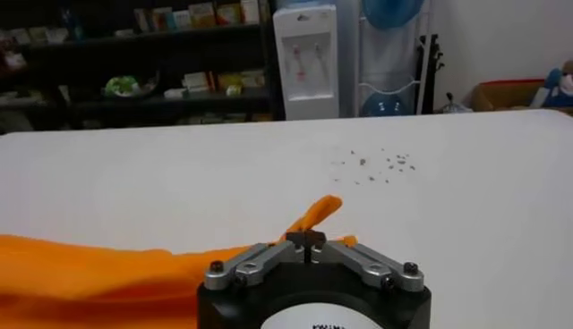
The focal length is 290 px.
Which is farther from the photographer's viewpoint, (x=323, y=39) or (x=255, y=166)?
(x=323, y=39)

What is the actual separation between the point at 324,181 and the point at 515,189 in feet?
0.769

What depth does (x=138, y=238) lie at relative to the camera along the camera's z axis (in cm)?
36.5

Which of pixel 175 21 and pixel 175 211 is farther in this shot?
pixel 175 21

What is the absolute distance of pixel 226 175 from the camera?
1.501ft

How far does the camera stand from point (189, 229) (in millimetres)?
368

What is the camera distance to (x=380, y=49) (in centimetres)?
173.9

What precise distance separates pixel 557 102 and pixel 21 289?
201.0 centimetres

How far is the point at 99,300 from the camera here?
263 mm

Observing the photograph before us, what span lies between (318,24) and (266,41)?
1.028 feet

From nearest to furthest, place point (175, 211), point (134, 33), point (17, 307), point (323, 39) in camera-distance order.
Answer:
point (17, 307)
point (175, 211)
point (323, 39)
point (134, 33)

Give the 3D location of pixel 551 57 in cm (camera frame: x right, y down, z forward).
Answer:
(147.7, -60.9, 164.1)

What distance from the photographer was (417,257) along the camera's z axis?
294mm

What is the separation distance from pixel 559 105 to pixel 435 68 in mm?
610

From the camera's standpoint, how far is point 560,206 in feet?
1.068

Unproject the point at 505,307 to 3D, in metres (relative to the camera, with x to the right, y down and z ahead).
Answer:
(0.180, 0.119, 0.243)

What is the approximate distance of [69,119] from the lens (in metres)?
1.854

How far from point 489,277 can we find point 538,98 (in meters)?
1.776

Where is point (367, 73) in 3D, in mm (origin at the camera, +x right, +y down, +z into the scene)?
(486, -575, 1827)

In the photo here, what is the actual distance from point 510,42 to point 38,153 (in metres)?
2.145

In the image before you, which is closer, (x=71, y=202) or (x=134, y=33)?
(x=71, y=202)

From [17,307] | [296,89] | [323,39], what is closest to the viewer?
[17,307]

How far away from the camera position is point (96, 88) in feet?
6.596
